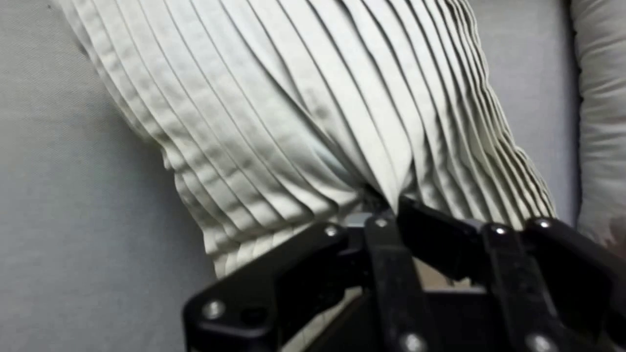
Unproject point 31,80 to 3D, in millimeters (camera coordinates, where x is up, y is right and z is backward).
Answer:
(90, -267, -337)

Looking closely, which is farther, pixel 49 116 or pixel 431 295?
pixel 49 116

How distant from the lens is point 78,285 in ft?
1.153

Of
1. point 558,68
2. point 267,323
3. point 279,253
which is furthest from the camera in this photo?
point 558,68

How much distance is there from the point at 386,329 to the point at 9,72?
0.415m

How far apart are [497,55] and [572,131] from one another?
0.151 m

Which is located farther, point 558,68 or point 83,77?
point 558,68

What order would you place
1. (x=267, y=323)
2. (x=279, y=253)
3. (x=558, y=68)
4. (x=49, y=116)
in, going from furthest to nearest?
1. (x=558, y=68)
2. (x=49, y=116)
3. (x=279, y=253)
4. (x=267, y=323)

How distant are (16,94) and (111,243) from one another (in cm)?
16.4

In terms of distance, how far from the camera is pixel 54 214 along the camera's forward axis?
1.126 feet

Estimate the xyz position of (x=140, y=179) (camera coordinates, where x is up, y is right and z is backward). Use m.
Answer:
(-0.003, -0.178, -0.363)

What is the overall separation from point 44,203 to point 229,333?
35.1 cm

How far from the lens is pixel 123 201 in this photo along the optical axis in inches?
14.15

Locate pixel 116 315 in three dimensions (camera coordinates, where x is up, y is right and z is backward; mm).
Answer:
(-141, -201, -362)

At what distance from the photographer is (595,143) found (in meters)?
0.444

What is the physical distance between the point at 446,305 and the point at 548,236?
0.049 m

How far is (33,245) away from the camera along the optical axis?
34.0cm

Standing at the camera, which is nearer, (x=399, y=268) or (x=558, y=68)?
(x=399, y=268)

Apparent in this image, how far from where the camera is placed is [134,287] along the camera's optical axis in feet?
1.198

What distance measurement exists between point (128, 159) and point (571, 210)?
56.4cm

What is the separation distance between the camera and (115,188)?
1.173 ft

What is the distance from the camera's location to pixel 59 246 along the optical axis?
0.345 metres

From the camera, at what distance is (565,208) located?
49.7cm
